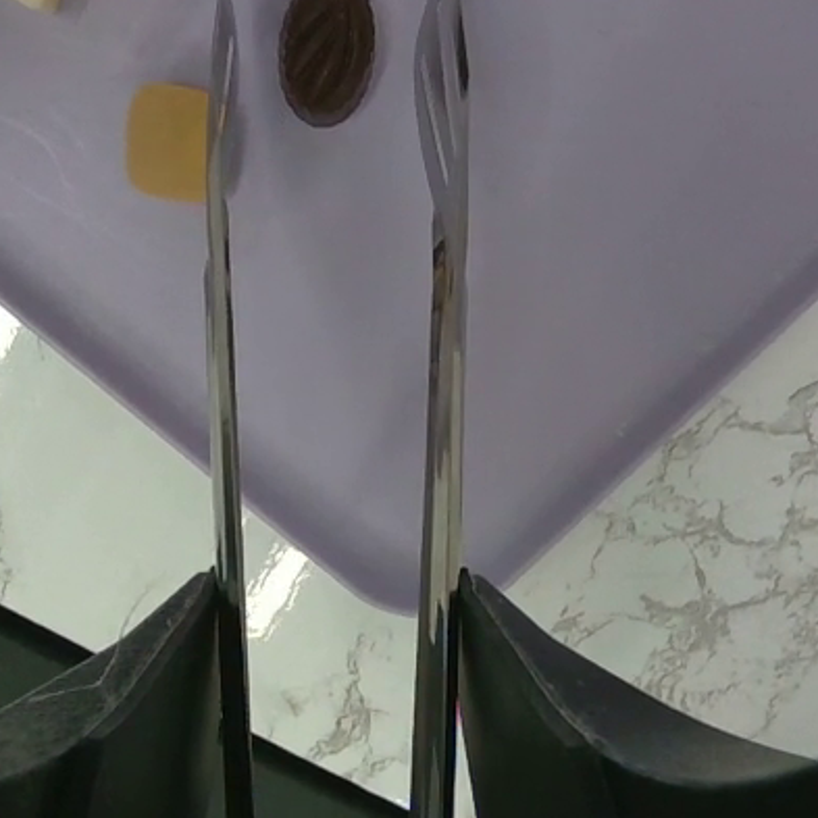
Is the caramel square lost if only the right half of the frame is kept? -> Yes.
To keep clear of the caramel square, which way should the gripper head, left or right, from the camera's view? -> Right.
